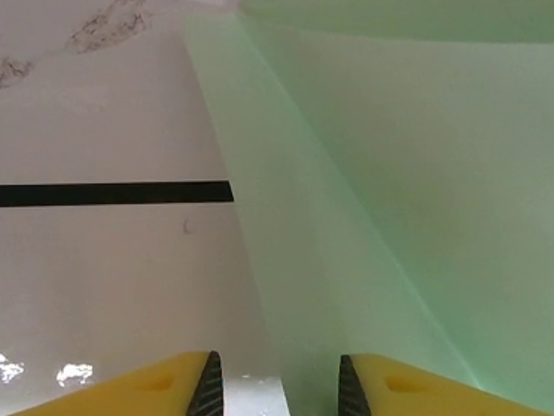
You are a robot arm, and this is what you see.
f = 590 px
What's the camera's distance to the folded paper at column 514, row 221 in m? Just the number. Answer: 0.117
How far is the folded paper at column 514, row 221 from the surface at column 332, row 111 in m? Just the number. Answer: 0.043
Looking at this photo, what's the depth of the surface at column 332, row 111 in m? Just the number. Answer: 0.108
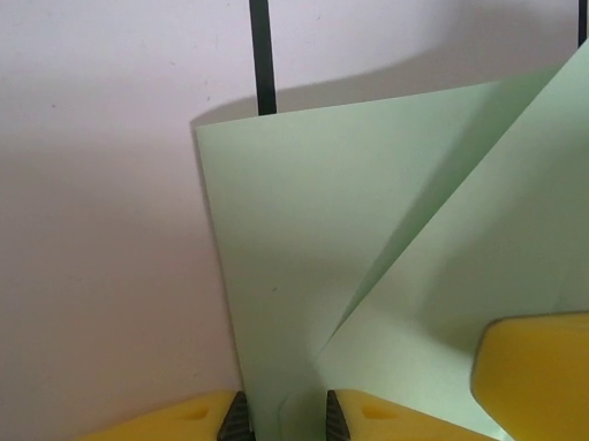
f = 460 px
What's the camera's distance to the surface at column 272, row 245 in m? Just the number. Answer: 0.091
How far is the surface at column 273, row 413 from the mint-green plane at column 374, row 242 in m? Just the number. Answer: 0.043
Looking at this photo, what's the depth of the mint-green plane at column 374, row 242 in m? Just the number. Answer: 0.102
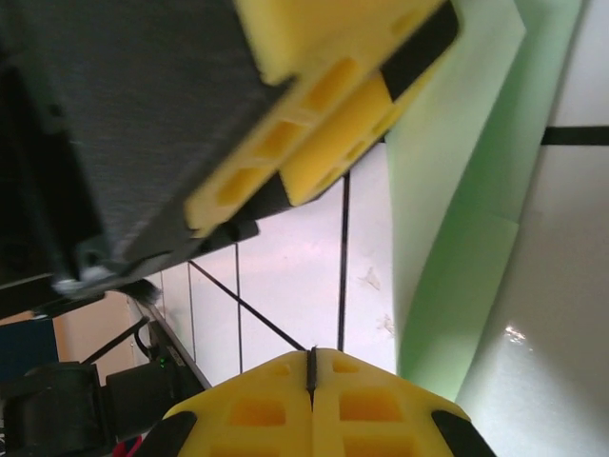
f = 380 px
What's the camera's distance to the green paper at column 458, row 238 in m? Just the number. Answer: 0.105
How far is the green paper at column 458, row 238 from the surface at column 495, row 87 in m? Just the number. Answer: 0.040
Looking at this photo, what's the depth of the surface at column 14, row 372 in m? Just the number. Answer: 0.555
